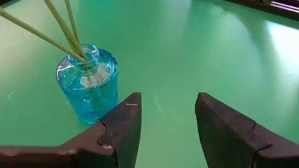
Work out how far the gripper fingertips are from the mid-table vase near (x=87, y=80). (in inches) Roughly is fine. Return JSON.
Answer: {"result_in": 6}
